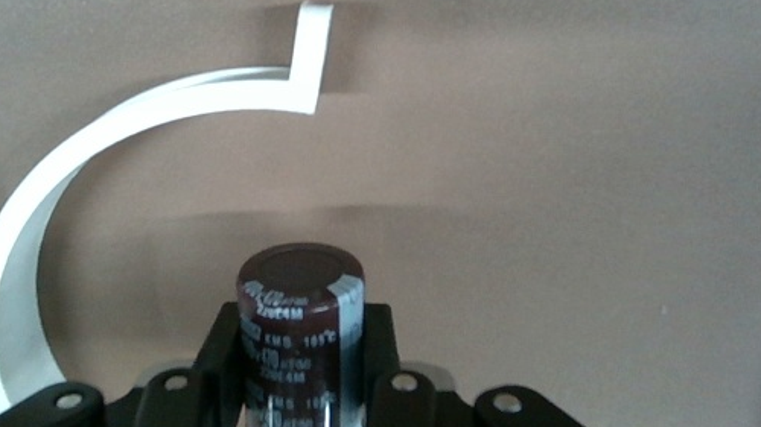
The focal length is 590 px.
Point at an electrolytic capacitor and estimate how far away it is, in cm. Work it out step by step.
Location: (297, 350)
Edge pixels: (245, 357), (361, 357)
Span in the image = 361 - 245 = 116 px
Real span: about 2.6 cm
Depth = focal length * real span / span in the image = 590 * 2.6 / 116 = 13.2 cm
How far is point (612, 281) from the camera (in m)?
0.186
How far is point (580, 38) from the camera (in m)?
0.161
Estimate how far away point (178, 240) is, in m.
0.179
